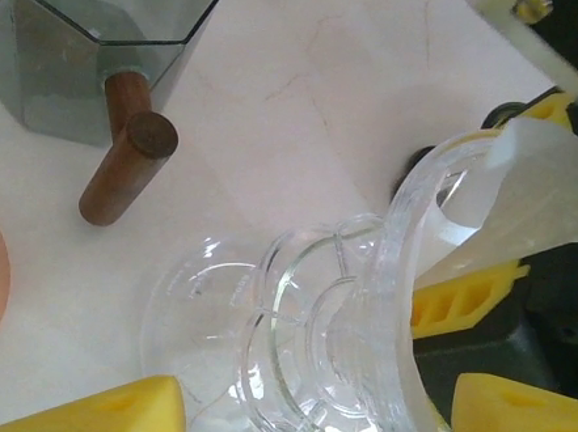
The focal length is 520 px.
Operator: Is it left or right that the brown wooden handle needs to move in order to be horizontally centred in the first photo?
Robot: right
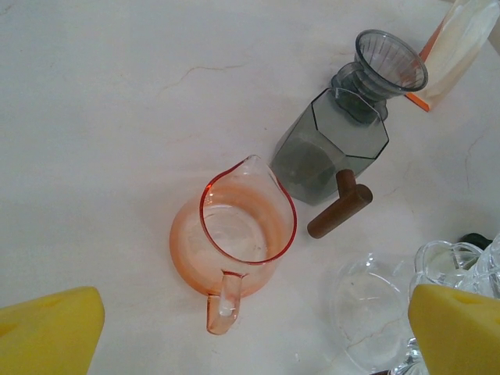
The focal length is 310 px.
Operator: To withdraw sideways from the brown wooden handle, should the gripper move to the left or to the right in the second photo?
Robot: left
